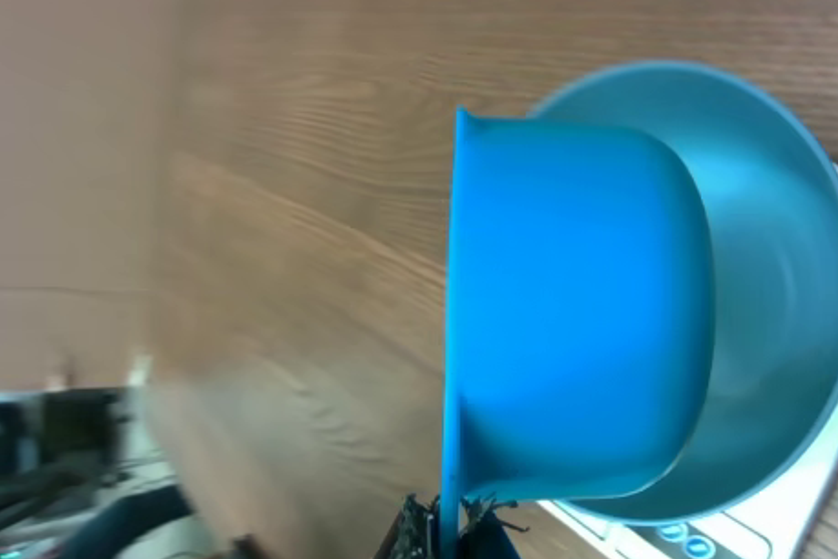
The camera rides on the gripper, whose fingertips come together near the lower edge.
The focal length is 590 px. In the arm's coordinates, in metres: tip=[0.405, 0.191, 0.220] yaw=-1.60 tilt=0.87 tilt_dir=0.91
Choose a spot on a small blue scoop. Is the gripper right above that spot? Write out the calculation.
Small blue scoop: at (577, 307)
Spot straight below the gripper: (775, 431)
Gap right in the picture ≈ 0.018 m, ignoring height (the point only appears left of the landing spot because of the viewpoint)
Gap up in the picture ≈ 0.037 m
Picture right, in the arm's axes = (cos(yaw), sin(yaw)) = (cos(-1.60), sin(-1.60)) = (-0.029, -1.000)
Picture up, in the arm's axes = (-sin(yaw), cos(yaw)) = (1.000, -0.029)
Move = gap right × picture right + gap up × picture up = 0.018 × (-0.029, -1.000) + 0.037 × (1.000, -0.029) = (0.036, -0.019) m
Target = tip + move = (0.405, 0.191) + (0.036, -0.019) = (0.441, 0.172) m
Distance to move = √(0.036² + (-0.019)²) = 0.041 m
Lined up (within 0.02 m)? 0.041 ≥ 0.02, so no
